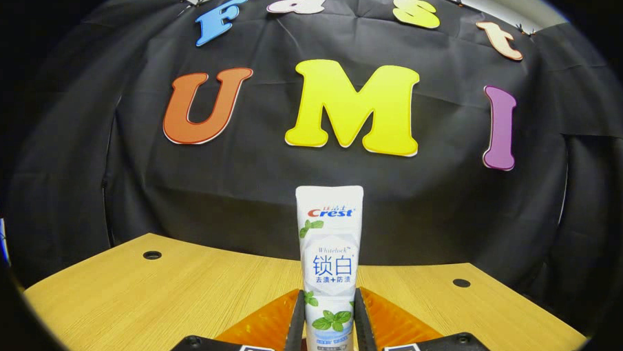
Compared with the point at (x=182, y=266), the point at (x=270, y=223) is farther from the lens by 14.4 centimetres.
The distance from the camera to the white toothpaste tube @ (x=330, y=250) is 11.1 centimetres.
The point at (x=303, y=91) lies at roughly 58.2 centimetres from the camera.
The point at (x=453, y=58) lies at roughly 52.2 centimetres from the camera.
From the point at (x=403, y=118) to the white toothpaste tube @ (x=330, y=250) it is 56.1 centimetres.
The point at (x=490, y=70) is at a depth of 49.6 centimetres.
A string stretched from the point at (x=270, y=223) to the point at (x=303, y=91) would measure 42.9 centimetres.
